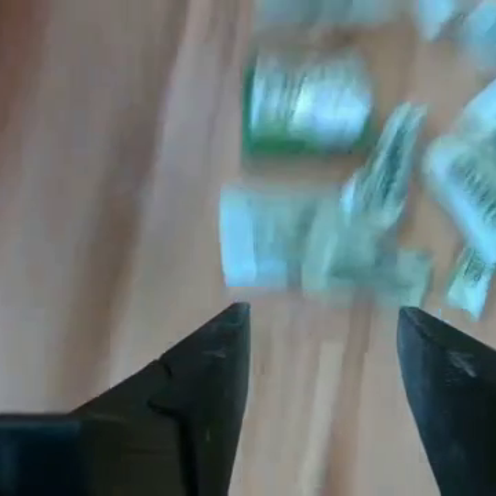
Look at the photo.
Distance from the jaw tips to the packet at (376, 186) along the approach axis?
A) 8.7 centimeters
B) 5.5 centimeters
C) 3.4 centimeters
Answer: A) 8.7 centimeters
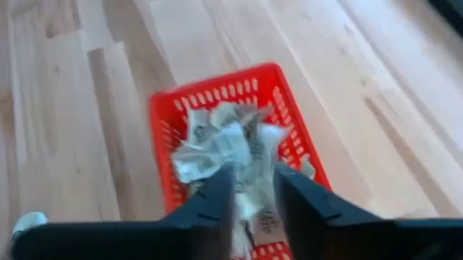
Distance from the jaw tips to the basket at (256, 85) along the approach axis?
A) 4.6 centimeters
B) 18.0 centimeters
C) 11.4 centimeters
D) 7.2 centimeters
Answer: C) 11.4 centimeters
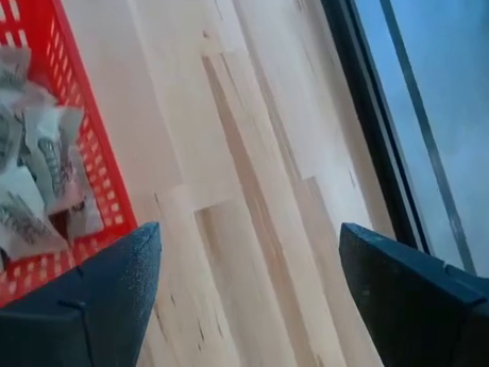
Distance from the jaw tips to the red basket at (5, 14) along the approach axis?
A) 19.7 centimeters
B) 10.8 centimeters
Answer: B) 10.8 centimeters
